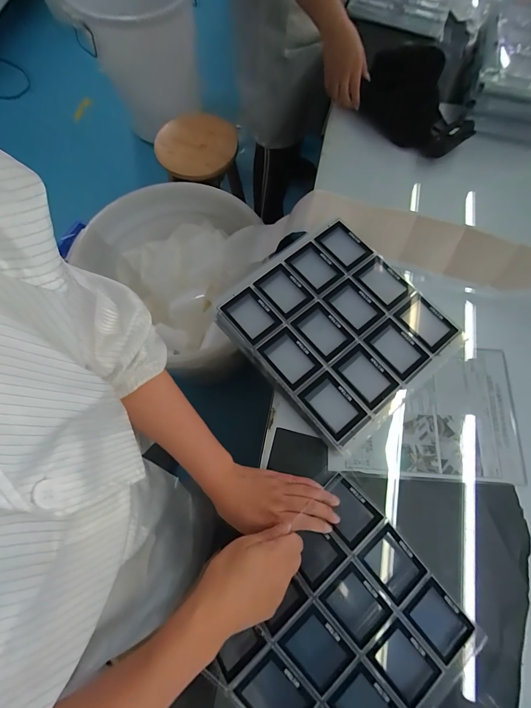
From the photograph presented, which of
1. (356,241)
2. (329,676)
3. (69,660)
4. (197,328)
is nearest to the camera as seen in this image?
(69,660)

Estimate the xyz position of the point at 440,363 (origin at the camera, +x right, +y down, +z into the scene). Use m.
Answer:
(0.266, 0.015, 0.496)

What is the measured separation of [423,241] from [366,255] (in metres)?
0.113

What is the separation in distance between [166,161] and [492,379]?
4.086 ft

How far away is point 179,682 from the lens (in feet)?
0.884

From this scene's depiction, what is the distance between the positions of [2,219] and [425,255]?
1.959 ft

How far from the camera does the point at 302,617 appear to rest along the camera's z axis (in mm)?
398

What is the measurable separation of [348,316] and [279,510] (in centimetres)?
30.0

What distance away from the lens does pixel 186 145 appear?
3.736 feet

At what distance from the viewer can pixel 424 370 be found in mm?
494

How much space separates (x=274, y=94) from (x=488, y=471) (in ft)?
3.375

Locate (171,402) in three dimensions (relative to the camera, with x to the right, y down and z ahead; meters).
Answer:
(-0.113, 0.058, 0.393)

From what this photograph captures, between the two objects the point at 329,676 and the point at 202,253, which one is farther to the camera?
the point at 202,253

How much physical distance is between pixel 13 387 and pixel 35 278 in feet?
0.203

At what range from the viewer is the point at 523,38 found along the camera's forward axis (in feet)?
2.093

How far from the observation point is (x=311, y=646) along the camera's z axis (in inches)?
15.57

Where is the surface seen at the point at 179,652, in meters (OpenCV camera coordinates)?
(-0.073, 0.252, 0.275)

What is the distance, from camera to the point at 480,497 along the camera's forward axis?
49.7 cm

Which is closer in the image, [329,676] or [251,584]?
[251,584]

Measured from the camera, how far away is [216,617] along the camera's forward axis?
298mm

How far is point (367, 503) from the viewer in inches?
17.61

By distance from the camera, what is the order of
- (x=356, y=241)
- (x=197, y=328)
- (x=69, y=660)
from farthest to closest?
(x=197, y=328), (x=356, y=241), (x=69, y=660)

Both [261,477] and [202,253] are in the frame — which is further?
[202,253]
